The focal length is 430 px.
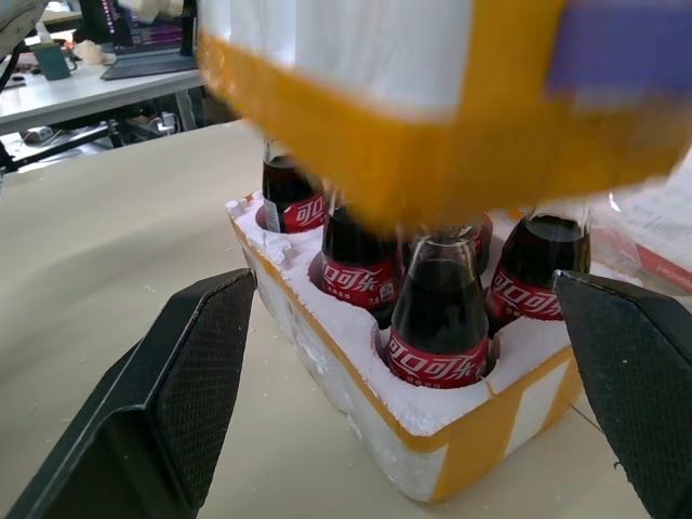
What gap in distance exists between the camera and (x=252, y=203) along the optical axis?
360 mm

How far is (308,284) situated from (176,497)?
8.14 inches

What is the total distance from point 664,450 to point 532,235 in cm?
17.4

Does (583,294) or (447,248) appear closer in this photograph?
(583,294)

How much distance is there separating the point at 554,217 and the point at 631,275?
0.714ft

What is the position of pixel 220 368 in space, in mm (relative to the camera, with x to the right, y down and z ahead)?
(-22, 20, 77)

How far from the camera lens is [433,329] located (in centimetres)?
19.3

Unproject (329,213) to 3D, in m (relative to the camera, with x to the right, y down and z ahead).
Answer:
(-0.007, -0.026, 0.252)

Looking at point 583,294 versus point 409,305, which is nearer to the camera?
point 583,294

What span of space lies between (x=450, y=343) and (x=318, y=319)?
81mm

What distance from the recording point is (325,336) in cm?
24.3

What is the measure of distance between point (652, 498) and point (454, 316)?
0.410 ft

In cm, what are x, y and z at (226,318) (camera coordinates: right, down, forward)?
(-2.2, 1.2, 8.2)

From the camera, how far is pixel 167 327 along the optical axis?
0.226ft

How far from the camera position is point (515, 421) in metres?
0.231

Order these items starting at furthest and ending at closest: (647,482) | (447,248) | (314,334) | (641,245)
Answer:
(641,245)
(314,334)
(447,248)
(647,482)

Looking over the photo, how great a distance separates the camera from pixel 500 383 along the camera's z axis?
20.1 cm

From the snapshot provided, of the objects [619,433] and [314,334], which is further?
[314,334]

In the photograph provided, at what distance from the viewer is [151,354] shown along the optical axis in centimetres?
6.4

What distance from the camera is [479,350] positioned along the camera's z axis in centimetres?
20.1

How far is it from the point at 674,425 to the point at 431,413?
0.136 m

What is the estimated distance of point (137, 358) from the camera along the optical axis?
6.4cm

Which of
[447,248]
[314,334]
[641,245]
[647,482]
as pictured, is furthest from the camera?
[641,245]
